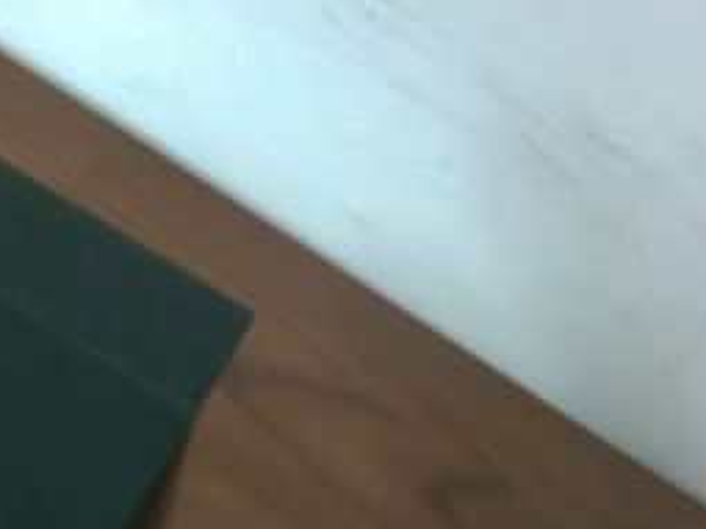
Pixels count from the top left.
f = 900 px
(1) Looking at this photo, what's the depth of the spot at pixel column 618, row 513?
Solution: The camera is 555 millimetres from the spot at pixel column 618, row 513.
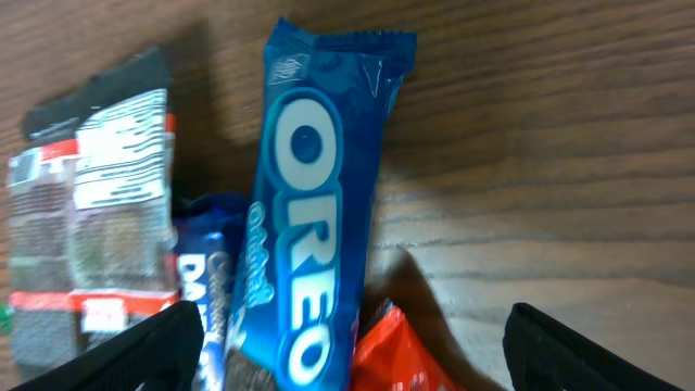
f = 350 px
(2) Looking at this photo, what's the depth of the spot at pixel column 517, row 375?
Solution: The camera is 88 millimetres from the spot at pixel column 517, row 375.
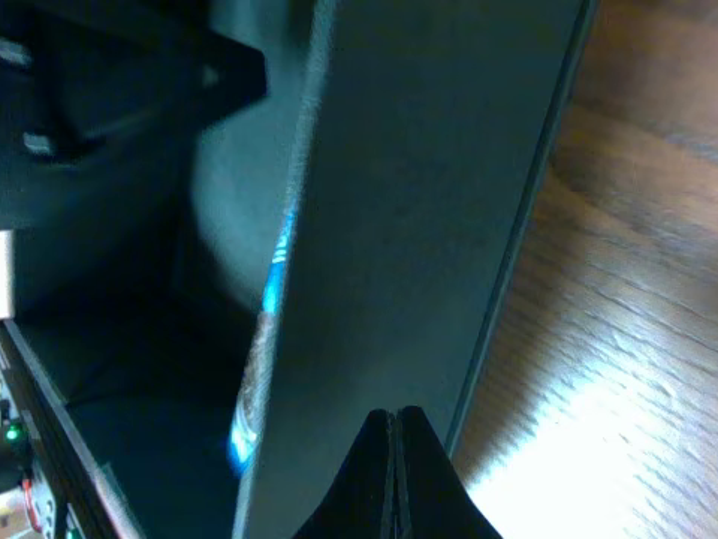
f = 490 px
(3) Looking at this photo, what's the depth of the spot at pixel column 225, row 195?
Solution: The camera is 240 millimetres from the spot at pixel column 225, row 195.
